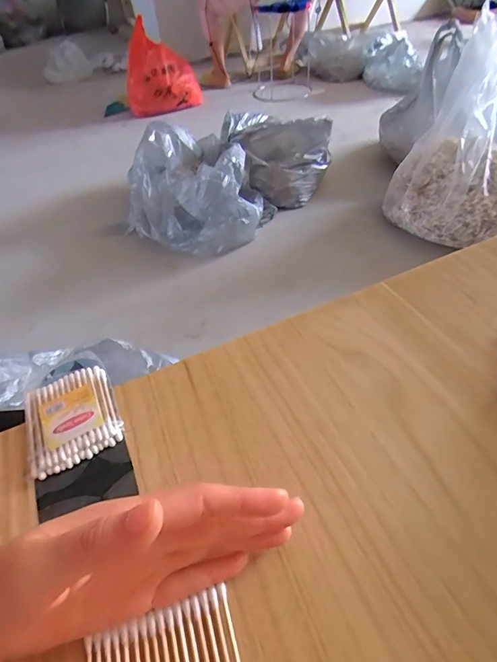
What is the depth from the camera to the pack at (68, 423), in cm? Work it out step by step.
Edge pixels: (28, 462), (123, 422)
True span across the line of sight: about 7.7 cm
Span in pixels = sqrt((123 - 28)^2 + (462 - 422)^2) = 103 px
Focal length: about 400 px
Distance = focal length * true span / span in pixels = 400 * 7.7 / 103 = 29.9 cm
